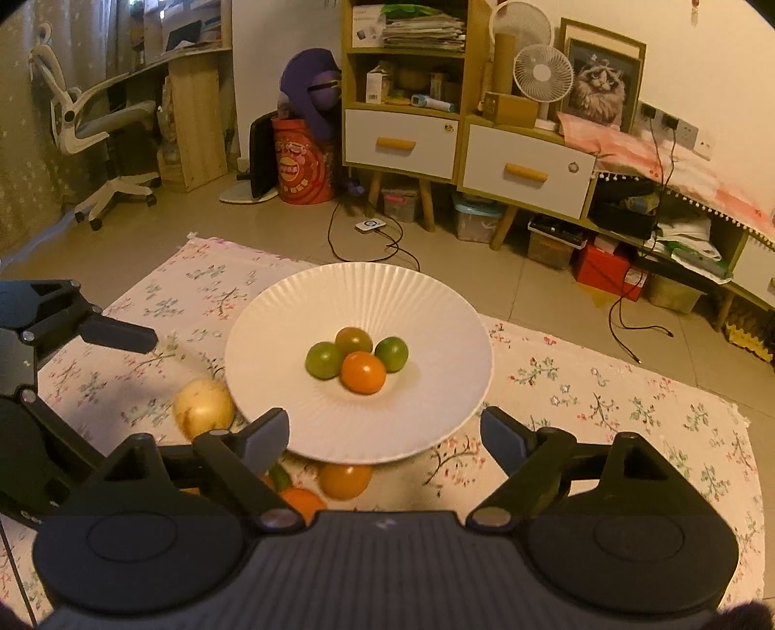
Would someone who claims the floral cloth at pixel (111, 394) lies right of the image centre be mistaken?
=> yes
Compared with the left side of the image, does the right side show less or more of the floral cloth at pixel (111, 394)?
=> less
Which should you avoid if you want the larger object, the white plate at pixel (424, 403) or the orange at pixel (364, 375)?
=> the orange
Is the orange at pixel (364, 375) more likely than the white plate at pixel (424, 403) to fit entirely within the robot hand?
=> yes
